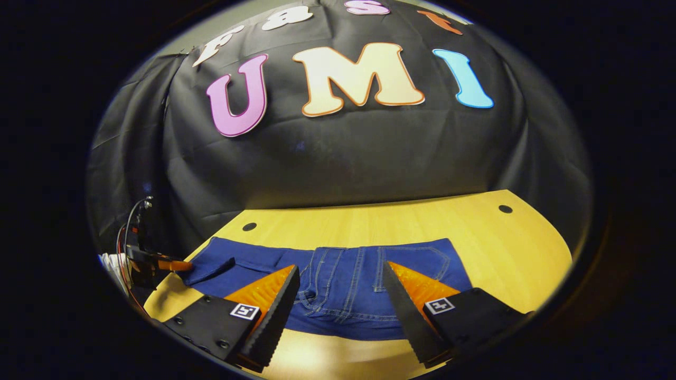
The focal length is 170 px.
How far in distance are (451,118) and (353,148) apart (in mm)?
338

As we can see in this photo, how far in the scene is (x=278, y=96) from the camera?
0.417m

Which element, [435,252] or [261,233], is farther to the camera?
[261,233]

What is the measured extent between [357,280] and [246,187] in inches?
21.20

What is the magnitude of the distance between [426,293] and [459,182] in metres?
0.535

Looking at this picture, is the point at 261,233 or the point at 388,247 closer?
the point at 388,247

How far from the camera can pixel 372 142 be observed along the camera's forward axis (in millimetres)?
454

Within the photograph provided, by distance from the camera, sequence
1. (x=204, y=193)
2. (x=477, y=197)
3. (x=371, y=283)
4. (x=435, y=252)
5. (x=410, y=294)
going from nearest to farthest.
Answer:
1. (x=410, y=294)
2. (x=371, y=283)
3. (x=435, y=252)
4. (x=477, y=197)
5. (x=204, y=193)

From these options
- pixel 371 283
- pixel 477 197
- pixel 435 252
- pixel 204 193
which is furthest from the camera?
pixel 204 193

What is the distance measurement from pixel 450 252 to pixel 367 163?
1.140ft

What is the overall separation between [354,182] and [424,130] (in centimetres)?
28.4

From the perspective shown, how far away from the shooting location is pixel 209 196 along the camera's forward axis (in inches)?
24.19

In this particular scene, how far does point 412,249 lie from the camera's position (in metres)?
0.275

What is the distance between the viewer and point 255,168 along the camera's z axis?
52.9cm

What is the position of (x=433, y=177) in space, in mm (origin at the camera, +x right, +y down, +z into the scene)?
(299, -61, 474)

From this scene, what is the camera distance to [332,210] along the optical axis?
548mm

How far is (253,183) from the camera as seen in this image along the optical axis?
1.835 ft

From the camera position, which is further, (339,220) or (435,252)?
(339,220)

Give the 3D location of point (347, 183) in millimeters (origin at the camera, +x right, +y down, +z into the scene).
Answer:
(26, -36, 521)

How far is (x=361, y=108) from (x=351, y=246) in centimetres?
41.3

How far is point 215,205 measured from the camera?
2.074 ft

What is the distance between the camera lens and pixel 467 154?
1.386 ft

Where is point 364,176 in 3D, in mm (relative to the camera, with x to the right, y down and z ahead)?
(76, -62, 502)
